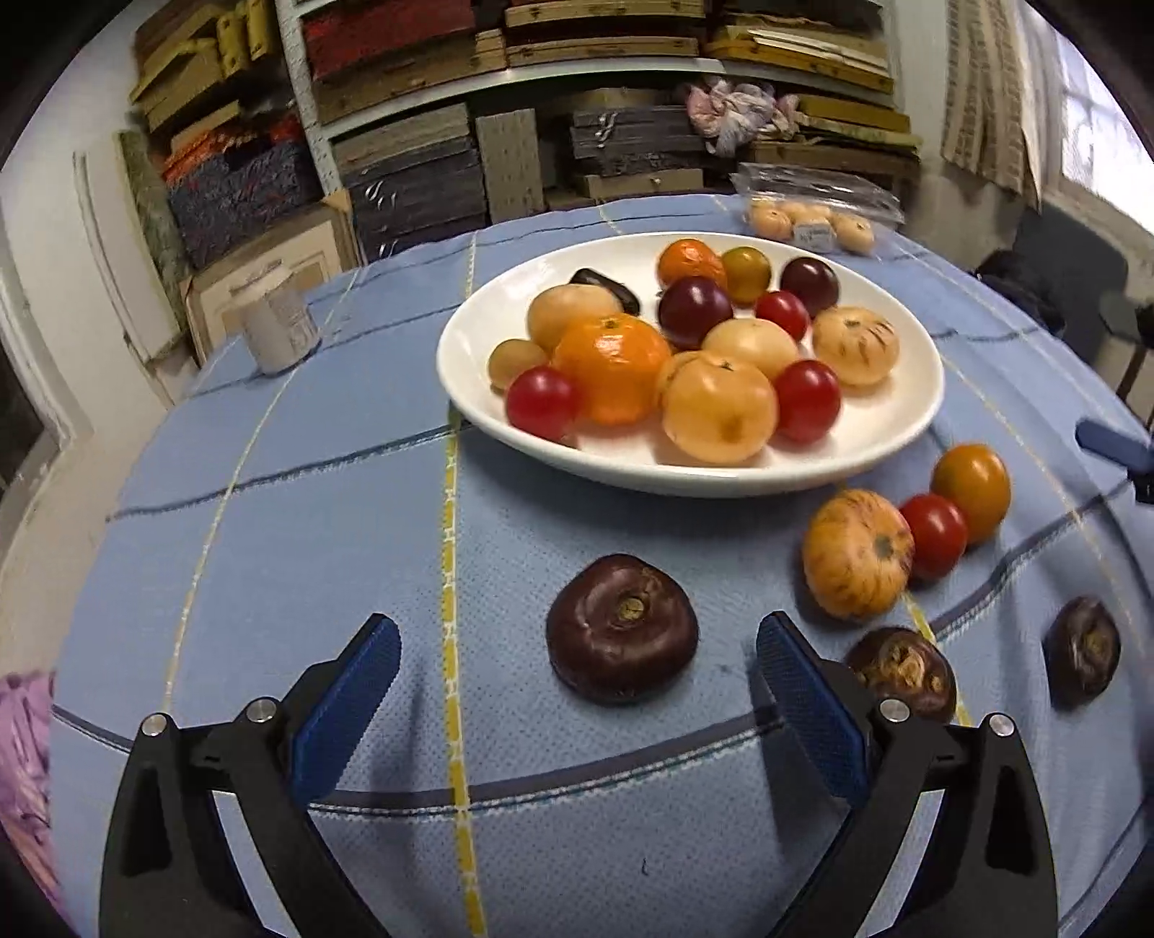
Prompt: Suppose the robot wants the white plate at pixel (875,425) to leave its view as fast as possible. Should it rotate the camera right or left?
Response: left

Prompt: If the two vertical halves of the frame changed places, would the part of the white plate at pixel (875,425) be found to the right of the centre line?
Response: no

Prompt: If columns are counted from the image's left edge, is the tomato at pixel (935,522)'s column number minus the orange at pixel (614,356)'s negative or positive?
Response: positive

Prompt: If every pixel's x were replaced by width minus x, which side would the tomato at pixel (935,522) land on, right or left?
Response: left

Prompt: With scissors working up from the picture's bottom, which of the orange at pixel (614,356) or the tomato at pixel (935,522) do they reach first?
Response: the tomato

